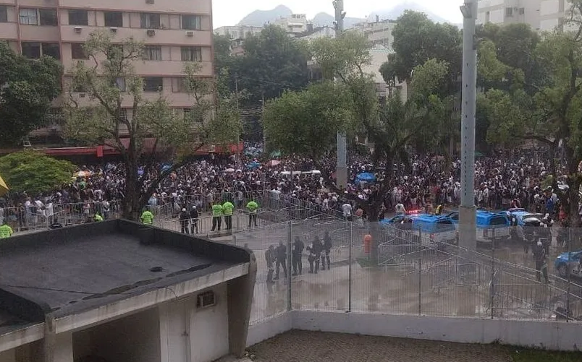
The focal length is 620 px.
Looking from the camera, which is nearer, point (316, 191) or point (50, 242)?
point (50, 242)

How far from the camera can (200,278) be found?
11528 millimetres

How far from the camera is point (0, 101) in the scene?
3445 centimetres

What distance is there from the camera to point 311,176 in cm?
3477

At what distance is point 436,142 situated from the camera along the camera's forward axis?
1042 inches

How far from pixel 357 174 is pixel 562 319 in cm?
2299

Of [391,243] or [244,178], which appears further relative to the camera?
[244,178]

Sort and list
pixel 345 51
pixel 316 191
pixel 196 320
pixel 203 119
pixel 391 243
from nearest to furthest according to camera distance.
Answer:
pixel 196 320, pixel 391 243, pixel 345 51, pixel 203 119, pixel 316 191

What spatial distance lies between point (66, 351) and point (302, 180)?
2329 cm

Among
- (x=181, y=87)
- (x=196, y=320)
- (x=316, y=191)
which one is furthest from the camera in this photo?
(x=181, y=87)

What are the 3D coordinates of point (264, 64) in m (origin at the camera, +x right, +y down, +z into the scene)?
(-2.51, -11.16, 59.34)

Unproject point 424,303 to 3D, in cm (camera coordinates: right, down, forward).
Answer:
(302, 278, 1388)

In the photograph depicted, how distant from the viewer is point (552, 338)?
13.0 m

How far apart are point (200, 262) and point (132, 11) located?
33.5 metres

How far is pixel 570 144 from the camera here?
2175cm

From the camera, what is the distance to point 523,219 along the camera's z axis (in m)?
21.9

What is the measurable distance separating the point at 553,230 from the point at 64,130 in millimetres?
18287

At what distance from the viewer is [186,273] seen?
38.9ft

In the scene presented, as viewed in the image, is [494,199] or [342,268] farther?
[494,199]

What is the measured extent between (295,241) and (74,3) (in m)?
32.8

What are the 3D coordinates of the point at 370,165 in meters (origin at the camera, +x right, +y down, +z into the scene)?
(5.25, -1.04, 40.29)

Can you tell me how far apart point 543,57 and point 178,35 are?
92.1ft

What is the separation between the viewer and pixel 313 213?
21691 mm
